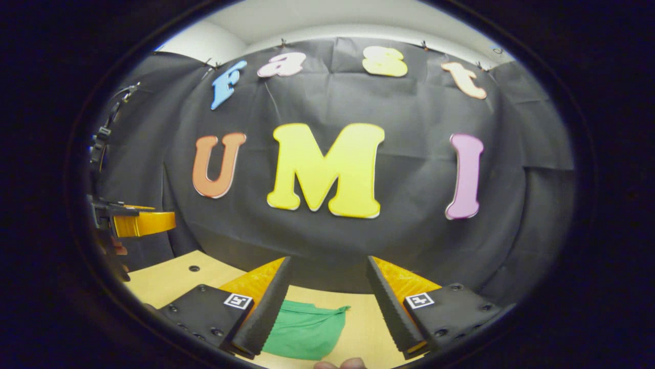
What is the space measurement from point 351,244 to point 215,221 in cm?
52.3

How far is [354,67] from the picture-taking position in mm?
485

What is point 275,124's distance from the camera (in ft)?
1.667

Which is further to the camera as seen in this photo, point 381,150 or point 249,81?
point 249,81

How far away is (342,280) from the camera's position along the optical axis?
18.69 inches

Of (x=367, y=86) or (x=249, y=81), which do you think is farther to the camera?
(x=249, y=81)

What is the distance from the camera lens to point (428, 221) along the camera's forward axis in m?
0.413

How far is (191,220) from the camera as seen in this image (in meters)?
0.554

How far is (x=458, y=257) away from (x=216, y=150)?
1.046m

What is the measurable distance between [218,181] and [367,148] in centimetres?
55.2

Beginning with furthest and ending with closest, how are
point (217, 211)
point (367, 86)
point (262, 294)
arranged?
point (217, 211) → point (367, 86) → point (262, 294)

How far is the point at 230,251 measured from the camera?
1.741 feet

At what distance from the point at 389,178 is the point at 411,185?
0.070 metres

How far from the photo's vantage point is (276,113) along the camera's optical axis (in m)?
0.509

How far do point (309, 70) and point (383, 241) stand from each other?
769 mm

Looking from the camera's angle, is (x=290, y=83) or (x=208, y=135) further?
(x=208, y=135)

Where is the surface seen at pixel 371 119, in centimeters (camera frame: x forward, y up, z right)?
(46.2, 24.4, 13.6)

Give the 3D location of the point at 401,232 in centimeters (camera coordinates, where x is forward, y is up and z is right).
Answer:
(42.9, -14.5, 21.4)

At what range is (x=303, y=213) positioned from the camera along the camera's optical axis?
0.483m

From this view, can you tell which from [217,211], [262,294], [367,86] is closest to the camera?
[262,294]

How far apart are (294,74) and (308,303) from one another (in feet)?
3.177

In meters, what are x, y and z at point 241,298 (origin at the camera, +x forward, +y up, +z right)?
(0.062, -0.070, -0.048)

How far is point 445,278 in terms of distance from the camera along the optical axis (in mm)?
410
